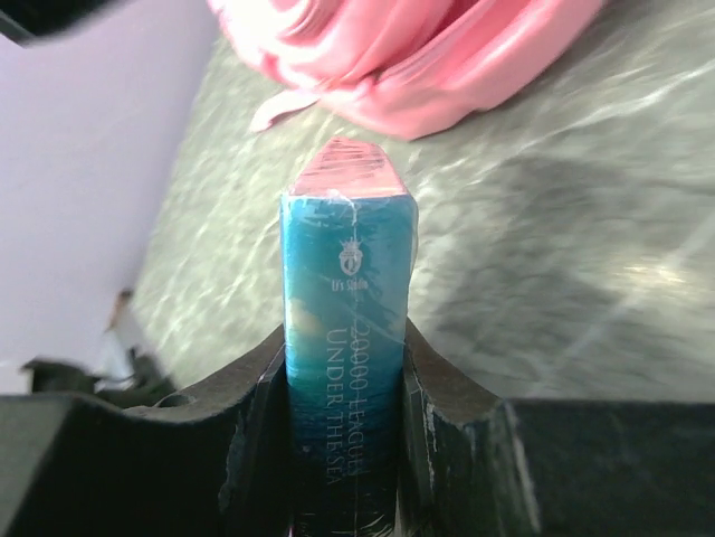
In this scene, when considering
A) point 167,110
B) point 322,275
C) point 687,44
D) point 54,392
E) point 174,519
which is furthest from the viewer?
point 167,110

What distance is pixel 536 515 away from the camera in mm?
29

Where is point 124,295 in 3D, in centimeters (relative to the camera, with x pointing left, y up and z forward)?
(40.3, -4.8, 72.8)

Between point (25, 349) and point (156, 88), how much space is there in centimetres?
45.2

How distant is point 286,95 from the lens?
450 millimetres

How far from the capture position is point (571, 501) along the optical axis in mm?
29

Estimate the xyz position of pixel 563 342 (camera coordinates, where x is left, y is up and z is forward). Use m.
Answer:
(-0.096, -0.037, 0.212)

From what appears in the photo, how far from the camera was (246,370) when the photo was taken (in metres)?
0.092

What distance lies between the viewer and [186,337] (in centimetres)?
52.3

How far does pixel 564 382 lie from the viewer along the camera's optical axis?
208 mm

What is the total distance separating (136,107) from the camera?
662 mm

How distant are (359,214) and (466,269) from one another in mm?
191

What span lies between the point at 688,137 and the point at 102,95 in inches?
27.99

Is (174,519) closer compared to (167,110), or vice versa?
(174,519)

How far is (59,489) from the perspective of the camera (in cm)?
3.1

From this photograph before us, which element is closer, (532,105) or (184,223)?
(532,105)

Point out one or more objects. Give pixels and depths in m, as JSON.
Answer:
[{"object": "blue book", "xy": [345, 257], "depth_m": 0.082}]

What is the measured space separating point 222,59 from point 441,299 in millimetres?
540
